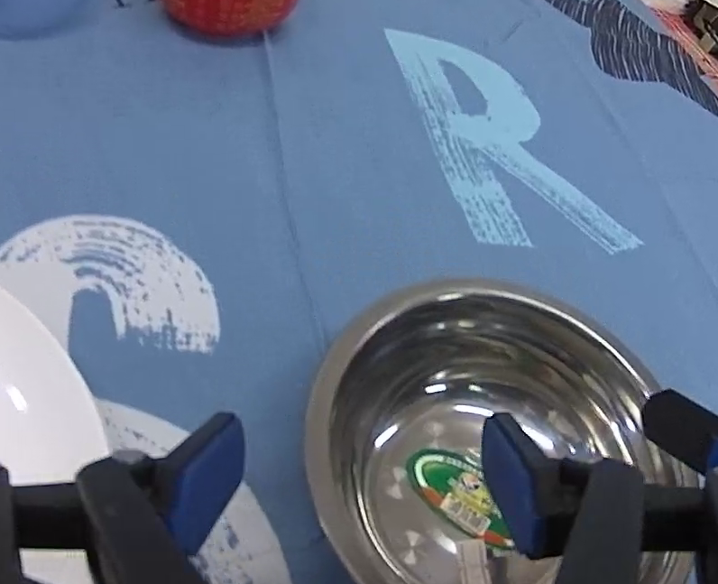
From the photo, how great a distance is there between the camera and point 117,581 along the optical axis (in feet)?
0.226

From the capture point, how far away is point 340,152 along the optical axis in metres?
0.358

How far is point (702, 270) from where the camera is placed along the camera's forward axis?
0.386 meters

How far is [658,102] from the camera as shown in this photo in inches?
20.45

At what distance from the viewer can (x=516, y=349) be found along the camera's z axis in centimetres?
26.8

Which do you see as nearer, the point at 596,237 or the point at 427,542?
the point at 427,542

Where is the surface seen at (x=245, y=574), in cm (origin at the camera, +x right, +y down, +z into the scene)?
(-3.9, 9.6, 21.3)

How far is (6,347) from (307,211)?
0.538ft

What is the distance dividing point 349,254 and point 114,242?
10.8cm

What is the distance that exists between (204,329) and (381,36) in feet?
0.919

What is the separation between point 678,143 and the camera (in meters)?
0.481

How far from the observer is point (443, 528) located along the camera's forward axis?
9.48 inches

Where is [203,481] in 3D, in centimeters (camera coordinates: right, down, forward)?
(-2.9, 3.5, 11.9)

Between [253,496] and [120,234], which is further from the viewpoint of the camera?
[120,234]

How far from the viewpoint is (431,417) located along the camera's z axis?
26.5cm

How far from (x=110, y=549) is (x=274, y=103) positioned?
32.6 centimetres

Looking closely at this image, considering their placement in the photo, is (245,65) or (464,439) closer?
(464,439)

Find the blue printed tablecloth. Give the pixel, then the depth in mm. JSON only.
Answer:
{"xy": [192, 134], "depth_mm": 337}
